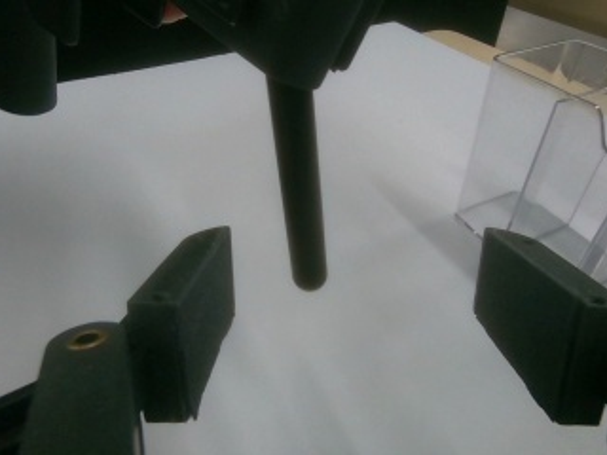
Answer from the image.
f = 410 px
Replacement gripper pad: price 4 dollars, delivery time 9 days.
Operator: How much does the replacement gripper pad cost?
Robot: The replacement gripper pad costs 4 dollars.
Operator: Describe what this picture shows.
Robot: Dark gripper jaws and a thin dark rod are seen over a plain white surface, with a clear plastic container off to the right.
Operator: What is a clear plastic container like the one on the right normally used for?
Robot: It is normally used for holding or storing small items.
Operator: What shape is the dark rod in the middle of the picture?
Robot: A long, thin cylinder
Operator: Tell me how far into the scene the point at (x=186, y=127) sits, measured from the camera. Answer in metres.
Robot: 0.362 metres, roughly.
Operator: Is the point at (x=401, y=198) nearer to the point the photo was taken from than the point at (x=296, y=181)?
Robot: no
